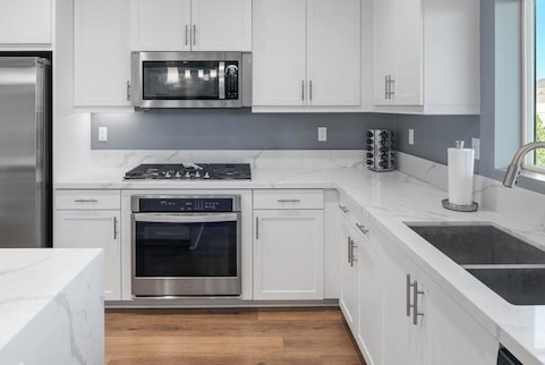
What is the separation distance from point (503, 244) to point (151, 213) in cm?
215

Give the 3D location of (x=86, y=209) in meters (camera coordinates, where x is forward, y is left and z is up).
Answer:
(3.55, 1.21, -0.17)

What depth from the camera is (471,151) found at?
2555mm

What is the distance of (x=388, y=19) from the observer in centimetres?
343

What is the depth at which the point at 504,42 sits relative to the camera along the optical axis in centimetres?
263

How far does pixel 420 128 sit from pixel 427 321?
207 centimetres

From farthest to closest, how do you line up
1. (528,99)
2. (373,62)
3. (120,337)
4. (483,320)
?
1. (373,62)
2. (120,337)
3. (528,99)
4. (483,320)

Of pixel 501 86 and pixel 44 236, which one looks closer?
pixel 501 86

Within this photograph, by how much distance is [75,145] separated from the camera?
3.88 metres

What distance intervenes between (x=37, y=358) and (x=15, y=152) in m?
2.46

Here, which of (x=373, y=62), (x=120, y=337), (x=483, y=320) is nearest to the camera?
(x=483, y=320)

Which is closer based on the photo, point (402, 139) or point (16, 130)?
point (16, 130)

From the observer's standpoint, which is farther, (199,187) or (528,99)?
(199,187)

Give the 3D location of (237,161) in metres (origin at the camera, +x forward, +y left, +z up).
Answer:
(4.23, 0.27, 0.16)

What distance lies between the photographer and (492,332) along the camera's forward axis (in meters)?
1.28

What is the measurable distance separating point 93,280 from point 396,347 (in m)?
1.20

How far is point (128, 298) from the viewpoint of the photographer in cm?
361

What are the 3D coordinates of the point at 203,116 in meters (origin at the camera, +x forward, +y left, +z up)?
(4.18, 0.53, 0.50)

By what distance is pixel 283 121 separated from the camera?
167 inches

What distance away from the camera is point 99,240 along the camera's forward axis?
358 centimetres

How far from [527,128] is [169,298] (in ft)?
7.62

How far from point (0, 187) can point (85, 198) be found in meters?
0.51

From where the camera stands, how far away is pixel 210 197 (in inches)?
140
